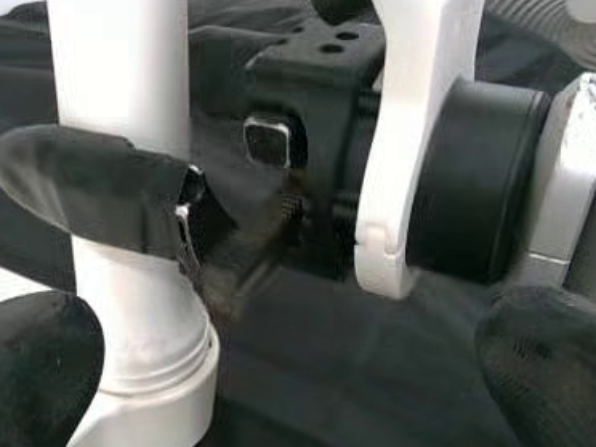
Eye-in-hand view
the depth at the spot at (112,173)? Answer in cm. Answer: 16.0 centimeters
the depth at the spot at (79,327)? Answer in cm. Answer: 8.9 centimeters
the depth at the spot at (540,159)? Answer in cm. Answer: 13.6 centimeters
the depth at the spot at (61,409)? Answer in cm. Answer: 8.2 centimeters
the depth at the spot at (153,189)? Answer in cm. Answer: 15.2 centimeters
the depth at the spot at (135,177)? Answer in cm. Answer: 15.6 centimeters
